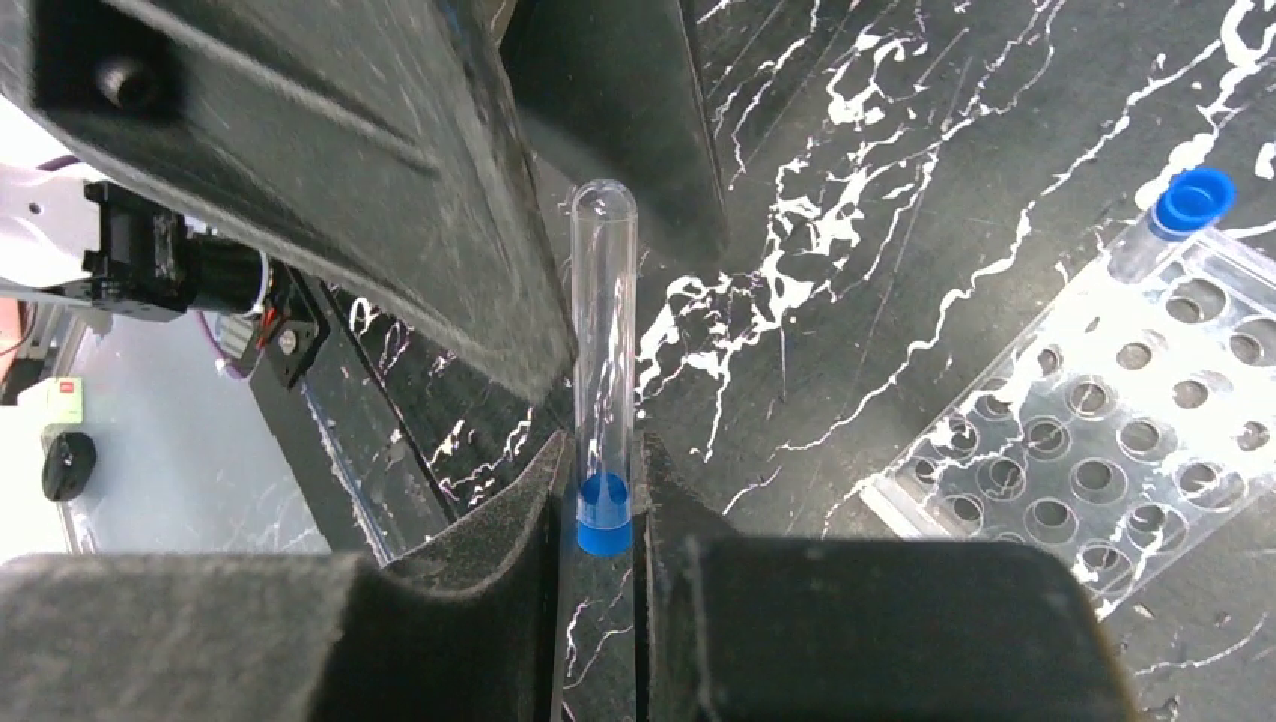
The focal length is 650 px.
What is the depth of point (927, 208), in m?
0.263
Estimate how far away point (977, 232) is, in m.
0.252
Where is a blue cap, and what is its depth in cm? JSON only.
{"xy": [1198, 196], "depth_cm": 14.9}
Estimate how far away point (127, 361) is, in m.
0.723
